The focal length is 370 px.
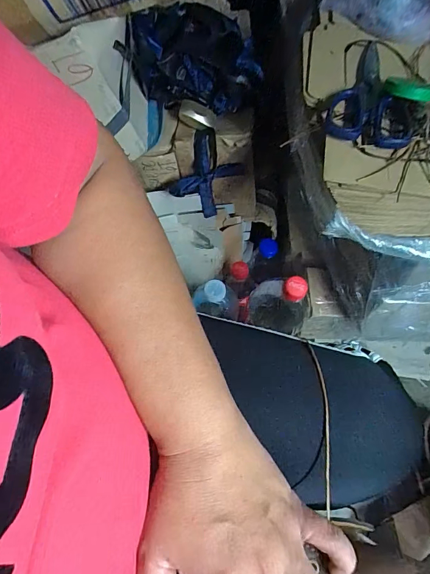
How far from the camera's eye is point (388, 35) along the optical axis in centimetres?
42.9

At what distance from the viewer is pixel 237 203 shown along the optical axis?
61.5 cm

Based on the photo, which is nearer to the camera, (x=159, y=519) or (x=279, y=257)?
(x=159, y=519)

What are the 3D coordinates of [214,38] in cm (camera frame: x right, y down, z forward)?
(-0.1, -30.8, 45.9)

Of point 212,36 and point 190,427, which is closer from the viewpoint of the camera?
point 190,427

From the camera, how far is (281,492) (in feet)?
0.763

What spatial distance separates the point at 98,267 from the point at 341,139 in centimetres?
27.6

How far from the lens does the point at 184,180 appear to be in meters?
0.526

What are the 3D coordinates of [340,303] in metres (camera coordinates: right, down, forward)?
(0.194, 0.025, 0.568)

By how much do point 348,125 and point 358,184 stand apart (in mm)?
70

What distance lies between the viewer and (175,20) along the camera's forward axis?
18.33 inches

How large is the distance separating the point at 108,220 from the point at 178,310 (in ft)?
0.234

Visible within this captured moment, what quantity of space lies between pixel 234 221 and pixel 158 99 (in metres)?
0.216

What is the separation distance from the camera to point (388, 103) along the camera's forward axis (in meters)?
0.379

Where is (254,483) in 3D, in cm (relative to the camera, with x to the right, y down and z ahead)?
(2.4, 12.0, 22.5)

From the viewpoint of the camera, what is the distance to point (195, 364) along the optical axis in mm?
231

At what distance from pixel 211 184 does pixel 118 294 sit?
13.93 inches

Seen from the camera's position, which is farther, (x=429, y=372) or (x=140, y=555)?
(x=429, y=372)

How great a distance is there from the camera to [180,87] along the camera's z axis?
0.511m

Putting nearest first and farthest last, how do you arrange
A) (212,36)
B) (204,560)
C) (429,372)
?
1. (204,560)
2. (212,36)
3. (429,372)

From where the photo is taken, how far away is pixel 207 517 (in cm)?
20.9

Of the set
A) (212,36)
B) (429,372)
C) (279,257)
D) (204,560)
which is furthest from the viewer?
(429,372)

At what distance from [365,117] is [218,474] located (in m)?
0.354
